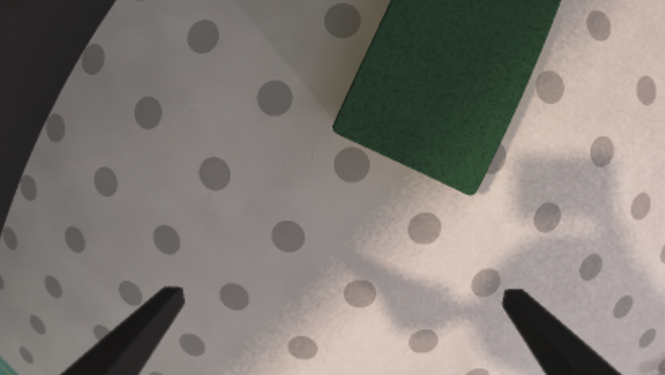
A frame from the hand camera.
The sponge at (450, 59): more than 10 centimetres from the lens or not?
yes

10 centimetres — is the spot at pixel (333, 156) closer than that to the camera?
no

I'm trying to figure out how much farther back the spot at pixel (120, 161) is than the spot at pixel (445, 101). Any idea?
roughly 5.3 centimetres

